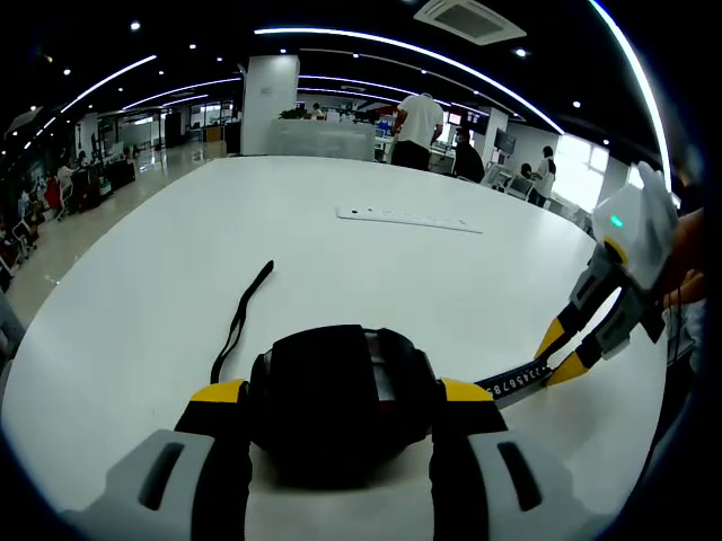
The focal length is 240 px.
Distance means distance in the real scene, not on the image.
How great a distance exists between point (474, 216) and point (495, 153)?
4057 millimetres

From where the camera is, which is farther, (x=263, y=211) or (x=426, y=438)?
(x=263, y=211)

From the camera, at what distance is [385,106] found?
5065mm

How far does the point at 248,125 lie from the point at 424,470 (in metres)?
5.801

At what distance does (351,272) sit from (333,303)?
55mm

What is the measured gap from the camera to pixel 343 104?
16.580ft

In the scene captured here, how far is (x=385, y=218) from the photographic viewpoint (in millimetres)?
396

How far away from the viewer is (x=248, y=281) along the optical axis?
0.222 meters

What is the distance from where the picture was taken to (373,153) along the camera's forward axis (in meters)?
0.923

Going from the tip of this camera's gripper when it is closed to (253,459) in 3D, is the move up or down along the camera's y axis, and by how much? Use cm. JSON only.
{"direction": "down", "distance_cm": 4.8}

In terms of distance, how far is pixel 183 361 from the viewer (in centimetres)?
13.8

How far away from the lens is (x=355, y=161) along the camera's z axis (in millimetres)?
868

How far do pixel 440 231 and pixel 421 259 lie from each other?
0.413 ft

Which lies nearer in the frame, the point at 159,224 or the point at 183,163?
the point at 159,224

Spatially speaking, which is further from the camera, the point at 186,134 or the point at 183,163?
the point at 186,134

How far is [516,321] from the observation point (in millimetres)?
223

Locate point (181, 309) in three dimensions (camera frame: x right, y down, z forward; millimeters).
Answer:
(-155, 32, 177)

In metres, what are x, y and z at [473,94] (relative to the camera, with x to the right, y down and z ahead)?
(3.317, -4.840, 4.322)

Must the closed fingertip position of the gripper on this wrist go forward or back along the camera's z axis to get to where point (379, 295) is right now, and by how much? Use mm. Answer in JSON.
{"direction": "forward", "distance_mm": 116}

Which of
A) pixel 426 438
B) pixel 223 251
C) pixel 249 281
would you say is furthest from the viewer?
pixel 223 251

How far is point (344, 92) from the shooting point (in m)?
4.888

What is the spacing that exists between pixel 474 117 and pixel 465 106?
0.228 meters

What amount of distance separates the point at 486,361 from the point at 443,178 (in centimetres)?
91.6

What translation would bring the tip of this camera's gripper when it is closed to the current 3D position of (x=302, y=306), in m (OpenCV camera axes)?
(-0.045, -0.030, 0.092)

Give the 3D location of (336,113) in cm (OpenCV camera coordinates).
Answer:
(-29.5, -372.0, 456.2)

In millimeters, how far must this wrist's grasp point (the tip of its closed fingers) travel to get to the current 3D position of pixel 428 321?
119

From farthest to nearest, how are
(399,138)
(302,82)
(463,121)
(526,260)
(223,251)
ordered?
1. (302,82)
2. (463,121)
3. (399,138)
4. (526,260)
5. (223,251)
